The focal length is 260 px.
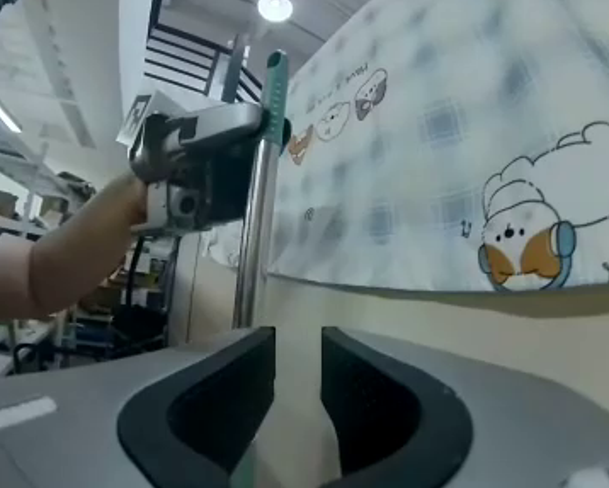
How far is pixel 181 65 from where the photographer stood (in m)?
2.258

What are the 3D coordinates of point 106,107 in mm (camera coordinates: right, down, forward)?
(-1643, -1069, 1589)

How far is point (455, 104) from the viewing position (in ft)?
0.587

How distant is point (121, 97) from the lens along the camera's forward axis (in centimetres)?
148.4

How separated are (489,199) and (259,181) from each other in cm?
16.2

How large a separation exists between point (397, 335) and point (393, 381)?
0.593 ft

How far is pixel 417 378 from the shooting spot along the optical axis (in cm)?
7.1

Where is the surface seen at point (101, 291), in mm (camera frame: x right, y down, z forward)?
(-2349, 629, 2532)

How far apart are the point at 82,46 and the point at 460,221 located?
1928mm

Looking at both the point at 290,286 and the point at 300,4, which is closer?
the point at 290,286

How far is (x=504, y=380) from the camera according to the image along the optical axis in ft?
0.202

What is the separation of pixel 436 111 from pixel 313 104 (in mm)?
252

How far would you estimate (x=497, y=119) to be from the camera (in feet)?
0.484

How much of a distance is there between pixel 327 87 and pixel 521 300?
0.380 meters

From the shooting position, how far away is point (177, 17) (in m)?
2.847

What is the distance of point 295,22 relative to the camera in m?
3.300

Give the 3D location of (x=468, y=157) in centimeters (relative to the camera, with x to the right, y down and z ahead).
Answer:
(12.7, -6.3, 17.0)

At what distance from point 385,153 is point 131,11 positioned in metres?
1.716

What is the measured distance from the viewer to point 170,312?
199.7 cm

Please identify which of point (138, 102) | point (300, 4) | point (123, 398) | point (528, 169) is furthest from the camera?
point (300, 4)

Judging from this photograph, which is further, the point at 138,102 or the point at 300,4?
the point at 300,4

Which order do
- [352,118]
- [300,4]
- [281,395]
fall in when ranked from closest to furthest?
1. [352,118]
2. [281,395]
3. [300,4]

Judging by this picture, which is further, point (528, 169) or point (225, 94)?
point (225, 94)
